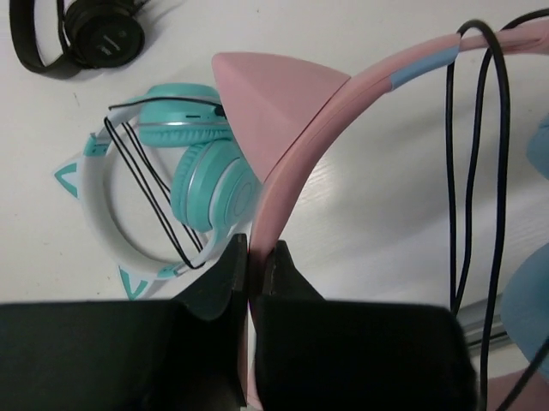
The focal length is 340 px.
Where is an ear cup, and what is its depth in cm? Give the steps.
Pixel: (214, 187)
Opposite edges: (203, 144), (222, 227)
Apparent size = sqrt((222 - 203)^2 + (227 - 144)^2) = 85 px
True size ≈ 7.2 cm
Distance = focal length * true size / apparent size = 340 * 7.2 / 85 = 28.8 cm
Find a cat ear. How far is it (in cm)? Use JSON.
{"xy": [65, 175], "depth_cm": 36.2}
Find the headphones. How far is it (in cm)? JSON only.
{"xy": [101, 29], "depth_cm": 31.3}
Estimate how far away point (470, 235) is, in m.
0.298
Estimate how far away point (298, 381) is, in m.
0.030
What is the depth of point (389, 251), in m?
0.319
